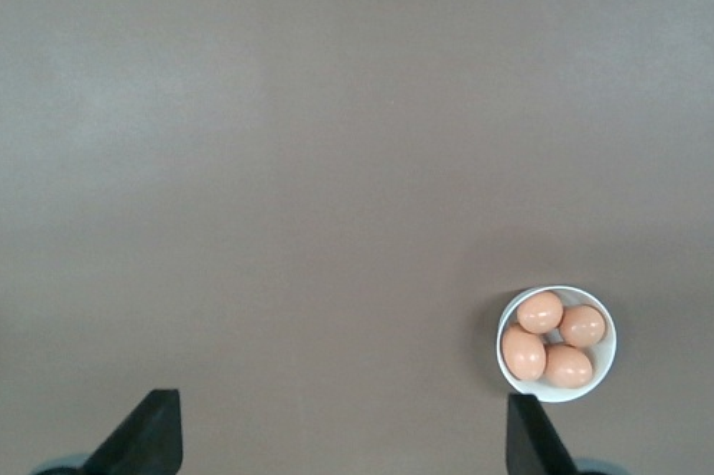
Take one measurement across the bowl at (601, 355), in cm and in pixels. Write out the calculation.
Physical size ≈ 11.5 cm
Opposite edges: (555, 286), (555, 402)
Size in the image = 402 - 286 = 116 px
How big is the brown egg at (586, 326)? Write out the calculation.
Physical size ≈ 4.2 cm
Opposite edges: (561, 326), (605, 326)
Size in the image = 605 - 561 = 44 px
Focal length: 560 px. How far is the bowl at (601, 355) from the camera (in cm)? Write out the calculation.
Distance = focal length × physical size / size in the image = 560 × 11.5 / 116 = 55.5 cm
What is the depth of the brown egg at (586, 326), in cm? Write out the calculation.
Distance = focal length × physical size / size in the image = 560 × 4.2 / 44 = 53.5 cm
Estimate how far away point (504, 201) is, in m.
0.57
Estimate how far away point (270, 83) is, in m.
0.56
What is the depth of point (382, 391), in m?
0.59
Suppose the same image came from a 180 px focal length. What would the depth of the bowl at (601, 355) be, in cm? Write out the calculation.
Distance = focal length × physical size / size in the image = 180 × 11.5 / 116 = 17.8 cm
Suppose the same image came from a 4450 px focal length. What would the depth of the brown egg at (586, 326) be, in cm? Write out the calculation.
Distance = focal length × physical size / size in the image = 4450 × 4.2 / 44 = 424.8 cm
